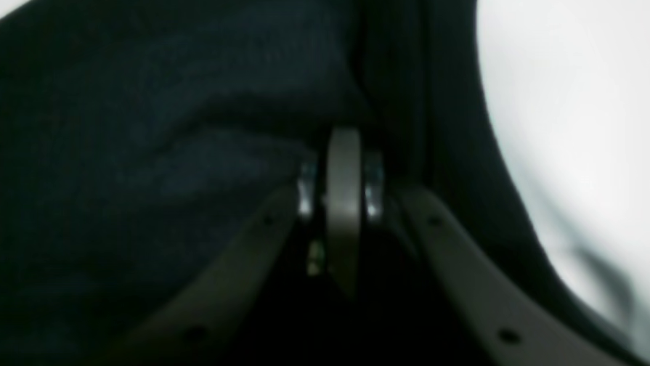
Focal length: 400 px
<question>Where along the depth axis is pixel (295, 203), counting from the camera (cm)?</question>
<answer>9.2</answer>
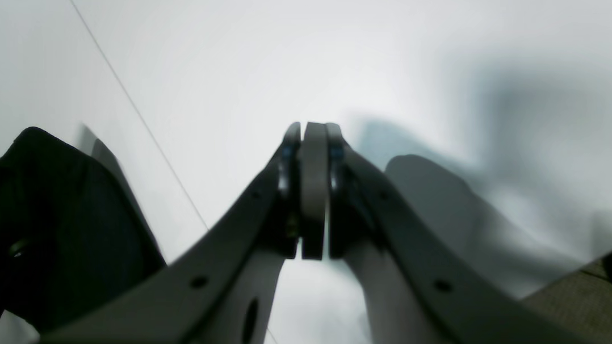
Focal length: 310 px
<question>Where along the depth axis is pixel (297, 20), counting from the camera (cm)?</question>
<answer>19.0</answer>
